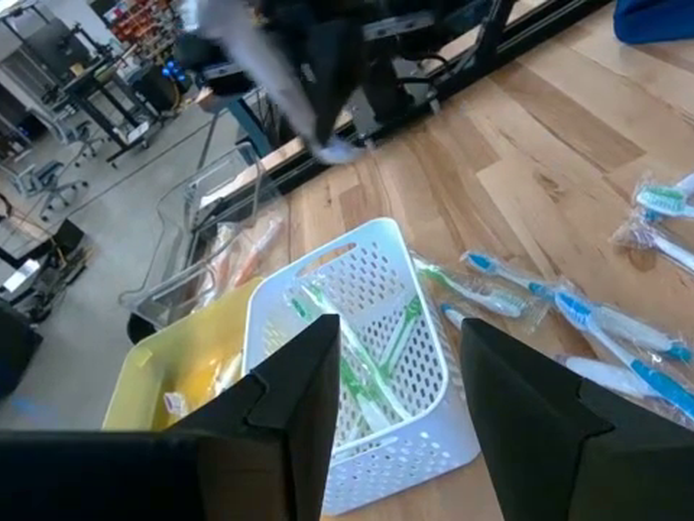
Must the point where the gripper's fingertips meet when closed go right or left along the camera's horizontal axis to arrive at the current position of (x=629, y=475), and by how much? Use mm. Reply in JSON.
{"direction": "right", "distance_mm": 17}

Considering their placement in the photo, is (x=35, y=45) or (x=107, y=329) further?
(x=35, y=45)

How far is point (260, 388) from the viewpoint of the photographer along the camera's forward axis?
72mm

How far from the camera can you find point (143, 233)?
367.8 cm

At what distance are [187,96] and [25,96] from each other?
1679 millimetres

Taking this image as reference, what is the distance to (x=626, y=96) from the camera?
464 mm

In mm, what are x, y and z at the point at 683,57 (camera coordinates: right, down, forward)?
(340, -206, 460)

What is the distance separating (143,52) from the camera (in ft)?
17.24

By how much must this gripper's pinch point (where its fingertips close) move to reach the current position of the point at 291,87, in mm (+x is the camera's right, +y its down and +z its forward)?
(-50, -134, 203)

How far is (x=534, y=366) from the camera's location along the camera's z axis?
0.08 m

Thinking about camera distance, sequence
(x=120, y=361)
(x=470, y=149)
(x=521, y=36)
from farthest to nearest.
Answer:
(x=120, y=361), (x=521, y=36), (x=470, y=149)

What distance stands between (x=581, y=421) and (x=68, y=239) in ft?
15.97

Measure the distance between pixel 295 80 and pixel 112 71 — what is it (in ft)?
19.37

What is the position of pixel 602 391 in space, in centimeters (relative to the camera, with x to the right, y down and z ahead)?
(3.8, 2.0, 6.9)

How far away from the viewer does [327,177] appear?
70.3 cm

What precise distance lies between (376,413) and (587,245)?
0.21 metres

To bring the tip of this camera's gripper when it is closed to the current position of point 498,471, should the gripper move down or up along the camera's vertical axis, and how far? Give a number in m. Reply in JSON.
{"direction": "down", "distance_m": 0.018}

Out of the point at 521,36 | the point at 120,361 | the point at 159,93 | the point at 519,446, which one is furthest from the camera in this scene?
the point at 159,93

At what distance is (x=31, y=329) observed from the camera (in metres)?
3.26

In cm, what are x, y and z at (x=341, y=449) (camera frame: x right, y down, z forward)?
(-0.3, 11.1, 27.4)

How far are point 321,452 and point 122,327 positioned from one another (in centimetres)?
303.5

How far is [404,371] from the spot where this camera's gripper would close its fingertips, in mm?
274

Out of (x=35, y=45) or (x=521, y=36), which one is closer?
(x=521, y=36)

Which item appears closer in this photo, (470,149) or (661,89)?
(661,89)

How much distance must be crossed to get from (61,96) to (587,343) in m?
6.19

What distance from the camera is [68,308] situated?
135.66 inches

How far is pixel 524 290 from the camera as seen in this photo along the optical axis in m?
0.37
